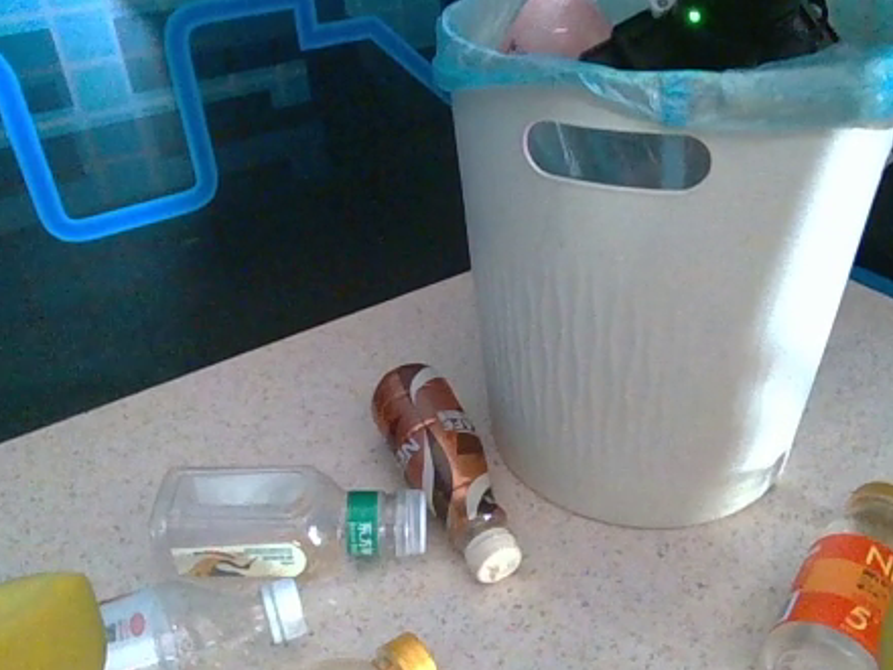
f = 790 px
<question>Assuming the lens faces north, is the brown bottle near [445, 465] east or west of the orange bottle near [841, 610]?</question>
<answer>west</answer>
<question>If a pointer moved straight across the picture from left to right, would it pass the red-and-white bottle near [173, 638] before the brown bottle near [445, 465]?</question>
<answer>yes</answer>
<question>If the red-and-white bottle near [173, 638] were slid straight toward the orange bottle near [841, 610], would it move left or right across the image?</question>
<answer>right</answer>
